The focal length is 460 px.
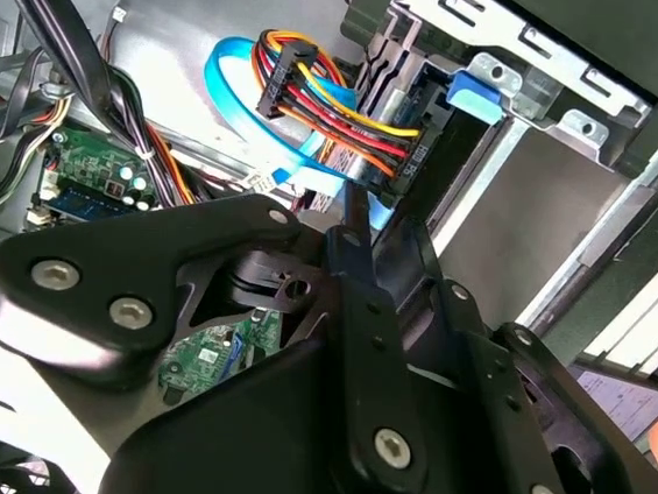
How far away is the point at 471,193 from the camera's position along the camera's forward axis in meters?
0.156

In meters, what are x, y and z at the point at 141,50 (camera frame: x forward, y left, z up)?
(0.275, 0.110, 0.116)

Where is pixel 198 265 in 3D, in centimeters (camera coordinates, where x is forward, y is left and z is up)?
(8.8, 2.5, -0.3)

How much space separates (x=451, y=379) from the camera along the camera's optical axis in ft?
0.313

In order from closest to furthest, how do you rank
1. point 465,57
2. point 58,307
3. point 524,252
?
1. point 58,307
2. point 465,57
3. point 524,252

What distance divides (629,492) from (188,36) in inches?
11.36

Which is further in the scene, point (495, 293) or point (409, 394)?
point (495, 293)

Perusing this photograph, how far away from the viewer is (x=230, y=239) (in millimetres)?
94

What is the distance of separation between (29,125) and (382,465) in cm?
30.1

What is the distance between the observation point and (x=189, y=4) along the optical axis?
26.4 centimetres

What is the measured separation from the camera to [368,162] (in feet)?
0.498

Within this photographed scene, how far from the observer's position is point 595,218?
0.159 m

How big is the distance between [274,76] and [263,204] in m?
0.048

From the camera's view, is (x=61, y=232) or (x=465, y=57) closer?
(x=61, y=232)

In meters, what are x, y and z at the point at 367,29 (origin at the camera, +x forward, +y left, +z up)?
(0.119, -0.010, 0.056)

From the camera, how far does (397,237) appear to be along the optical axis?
0.510 feet

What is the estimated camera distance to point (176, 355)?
0.363 metres

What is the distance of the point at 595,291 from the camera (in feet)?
0.500

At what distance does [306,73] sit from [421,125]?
39 millimetres

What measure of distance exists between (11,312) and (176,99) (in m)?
0.252

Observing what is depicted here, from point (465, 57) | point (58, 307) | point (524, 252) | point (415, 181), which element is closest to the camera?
point (58, 307)

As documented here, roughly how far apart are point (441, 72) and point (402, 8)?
0.085 ft

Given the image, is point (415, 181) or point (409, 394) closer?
point (409, 394)
